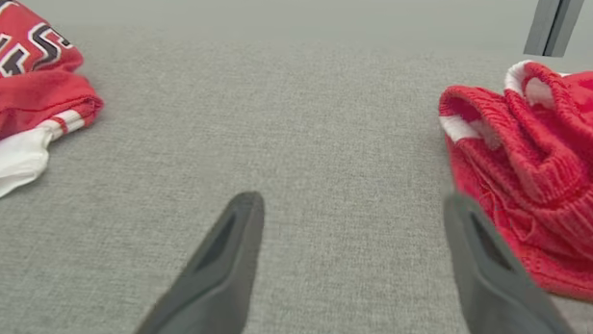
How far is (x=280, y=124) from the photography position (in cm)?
28.2

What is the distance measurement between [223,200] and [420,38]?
21.34 inches

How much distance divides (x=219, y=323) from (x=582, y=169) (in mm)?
156

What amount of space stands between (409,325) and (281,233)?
0.070 m

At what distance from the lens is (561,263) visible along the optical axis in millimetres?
173

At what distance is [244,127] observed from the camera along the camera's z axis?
0.280m

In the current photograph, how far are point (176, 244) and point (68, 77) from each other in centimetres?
13.5

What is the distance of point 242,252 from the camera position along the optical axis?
0.086 metres

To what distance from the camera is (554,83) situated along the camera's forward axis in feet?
0.678

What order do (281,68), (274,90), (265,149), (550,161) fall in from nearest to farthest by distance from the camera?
(550,161) → (265,149) → (274,90) → (281,68)

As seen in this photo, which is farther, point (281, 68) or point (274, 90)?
point (281, 68)

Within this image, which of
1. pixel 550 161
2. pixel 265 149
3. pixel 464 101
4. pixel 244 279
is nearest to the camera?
pixel 244 279

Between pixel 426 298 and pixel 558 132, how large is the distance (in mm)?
94

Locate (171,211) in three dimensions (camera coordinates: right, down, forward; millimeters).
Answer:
(-56, 21, 226)

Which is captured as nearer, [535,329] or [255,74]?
[535,329]

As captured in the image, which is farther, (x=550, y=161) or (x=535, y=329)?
(x=550, y=161)

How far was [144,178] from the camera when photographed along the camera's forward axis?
24.6cm

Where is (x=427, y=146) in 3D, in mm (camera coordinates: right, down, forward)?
(74, -11, 258)

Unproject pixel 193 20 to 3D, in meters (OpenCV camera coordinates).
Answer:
(-0.154, -0.222, 0.742)

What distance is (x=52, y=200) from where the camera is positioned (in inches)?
9.31

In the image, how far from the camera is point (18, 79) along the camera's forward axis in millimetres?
262

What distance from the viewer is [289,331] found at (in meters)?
0.175

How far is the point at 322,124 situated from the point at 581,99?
0.142 metres
